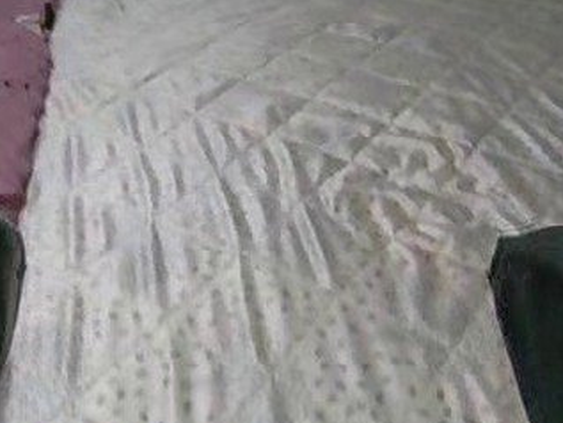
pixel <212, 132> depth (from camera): 77.9 cm
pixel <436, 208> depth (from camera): 69.1 cm
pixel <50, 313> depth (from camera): 55.4 cm
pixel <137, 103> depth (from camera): 82.2 cm
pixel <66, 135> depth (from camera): 76.3 cm
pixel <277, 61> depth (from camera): 92.3 cm
